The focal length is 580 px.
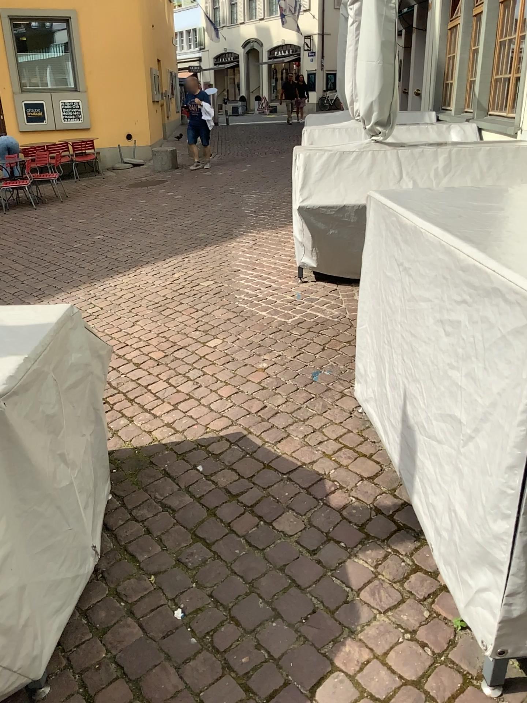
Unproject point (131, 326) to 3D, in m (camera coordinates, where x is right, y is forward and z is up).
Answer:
(-0.90, 4.01, 0.12)

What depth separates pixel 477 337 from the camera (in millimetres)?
1403

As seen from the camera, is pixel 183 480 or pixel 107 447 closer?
pixel 183 480

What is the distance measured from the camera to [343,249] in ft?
13.6

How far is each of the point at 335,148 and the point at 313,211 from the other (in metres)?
0.49

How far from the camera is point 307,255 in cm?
430

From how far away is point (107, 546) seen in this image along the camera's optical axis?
6.71ft

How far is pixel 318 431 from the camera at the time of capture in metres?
2.58

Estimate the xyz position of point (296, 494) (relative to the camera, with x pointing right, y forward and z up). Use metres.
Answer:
(0.13, 2.22, -0.57)

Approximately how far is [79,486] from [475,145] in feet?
11.9

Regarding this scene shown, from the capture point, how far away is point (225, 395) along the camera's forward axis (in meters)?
2.96

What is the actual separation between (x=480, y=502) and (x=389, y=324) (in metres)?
0.88

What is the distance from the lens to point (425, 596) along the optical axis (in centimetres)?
172

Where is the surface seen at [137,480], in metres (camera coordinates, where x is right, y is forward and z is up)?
(-0.51, 2.40, -0.56)

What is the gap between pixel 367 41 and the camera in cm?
413

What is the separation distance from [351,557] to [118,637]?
753 mm

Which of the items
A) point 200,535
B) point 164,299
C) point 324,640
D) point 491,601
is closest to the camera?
point 491,601

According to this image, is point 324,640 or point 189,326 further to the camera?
point 189,326

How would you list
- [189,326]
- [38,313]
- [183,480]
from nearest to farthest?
[38,313] < [183,480] < [189,326]

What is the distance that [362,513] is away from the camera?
2084 millimetres

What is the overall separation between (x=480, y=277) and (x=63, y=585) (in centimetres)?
139

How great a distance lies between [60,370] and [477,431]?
1.14 m

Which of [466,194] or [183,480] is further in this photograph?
[183,480]
